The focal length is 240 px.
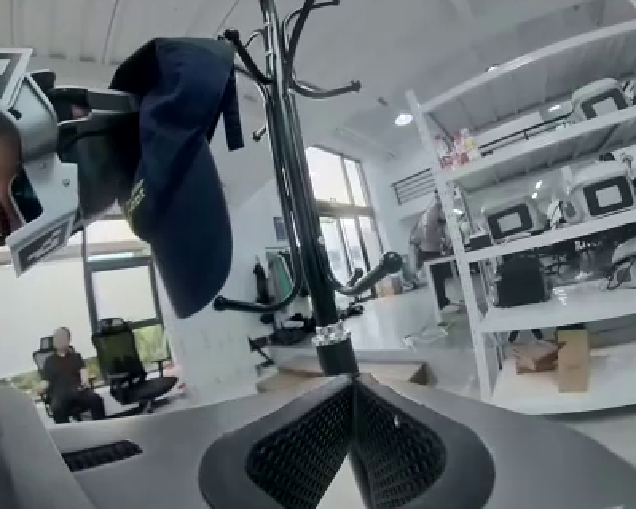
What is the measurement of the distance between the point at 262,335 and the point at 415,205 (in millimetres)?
4829

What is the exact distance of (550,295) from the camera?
0.914m

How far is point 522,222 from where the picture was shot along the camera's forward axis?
904mm

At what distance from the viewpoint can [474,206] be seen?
1347mm

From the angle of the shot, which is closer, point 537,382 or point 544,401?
point 544,401

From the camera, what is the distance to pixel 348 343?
294mm

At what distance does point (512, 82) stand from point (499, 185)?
619 mm

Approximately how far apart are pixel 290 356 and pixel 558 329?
9.382ft

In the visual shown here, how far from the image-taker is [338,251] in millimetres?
5293

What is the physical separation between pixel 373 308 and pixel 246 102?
12.008ft

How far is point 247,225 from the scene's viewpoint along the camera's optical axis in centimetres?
366.8

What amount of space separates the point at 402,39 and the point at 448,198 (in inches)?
60.35

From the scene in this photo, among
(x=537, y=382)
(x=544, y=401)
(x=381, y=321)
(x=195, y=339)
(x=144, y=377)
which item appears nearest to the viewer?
(x=544, y=401)

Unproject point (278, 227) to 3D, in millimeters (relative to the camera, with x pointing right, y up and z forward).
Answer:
(-666, 451, 4017)

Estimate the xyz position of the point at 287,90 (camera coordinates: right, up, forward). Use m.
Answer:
(-0.052, 0.249, 0.331)

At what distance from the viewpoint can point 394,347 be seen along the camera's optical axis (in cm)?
202.2

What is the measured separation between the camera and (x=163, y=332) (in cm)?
288.4

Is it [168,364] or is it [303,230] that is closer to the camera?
[303,230]

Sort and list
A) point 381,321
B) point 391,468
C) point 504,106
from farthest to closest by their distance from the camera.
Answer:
point 381,321, point 504,106, point 391,468

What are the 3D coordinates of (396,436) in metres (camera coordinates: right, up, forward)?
(0.026, -0.066, 0.071)

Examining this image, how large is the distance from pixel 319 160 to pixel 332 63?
382.5 centimetres

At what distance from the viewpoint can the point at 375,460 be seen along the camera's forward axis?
80mm

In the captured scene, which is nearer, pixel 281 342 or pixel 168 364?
pixel 168 364
